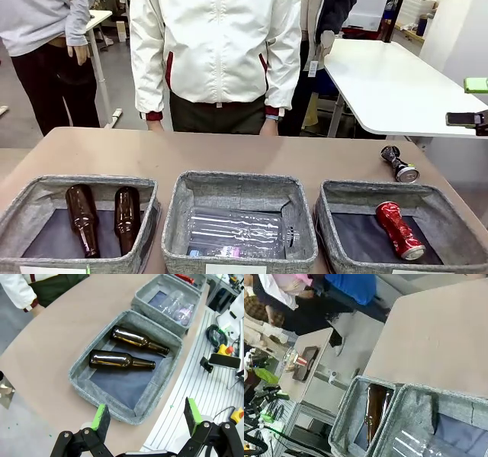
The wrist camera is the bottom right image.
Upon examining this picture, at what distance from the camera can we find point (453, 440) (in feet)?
1.988

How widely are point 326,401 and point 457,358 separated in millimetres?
2229

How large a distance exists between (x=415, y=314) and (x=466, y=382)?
38.2 cm

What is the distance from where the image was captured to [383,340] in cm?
110.7

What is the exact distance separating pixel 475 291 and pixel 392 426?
0.390 m

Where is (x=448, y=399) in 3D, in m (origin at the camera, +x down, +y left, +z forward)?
(0.063, -0.161, 0.620)

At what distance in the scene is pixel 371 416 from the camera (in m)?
0.851

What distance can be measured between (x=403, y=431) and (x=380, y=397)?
192 mm

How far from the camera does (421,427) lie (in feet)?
2.228

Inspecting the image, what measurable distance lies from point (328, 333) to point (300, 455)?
1.015 metres

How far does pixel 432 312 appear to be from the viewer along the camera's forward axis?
90.5 cm

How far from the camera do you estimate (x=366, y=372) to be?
1.117m

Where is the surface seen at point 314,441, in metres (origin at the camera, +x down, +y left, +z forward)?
(0.655, 0.446, 2.743)

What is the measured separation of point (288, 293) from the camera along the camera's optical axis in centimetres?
286.2

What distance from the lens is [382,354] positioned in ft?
3.504

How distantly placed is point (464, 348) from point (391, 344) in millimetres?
359

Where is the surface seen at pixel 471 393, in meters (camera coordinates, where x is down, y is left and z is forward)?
(0.053, -0.214, 0.634)

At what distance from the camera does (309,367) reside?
2.277 m
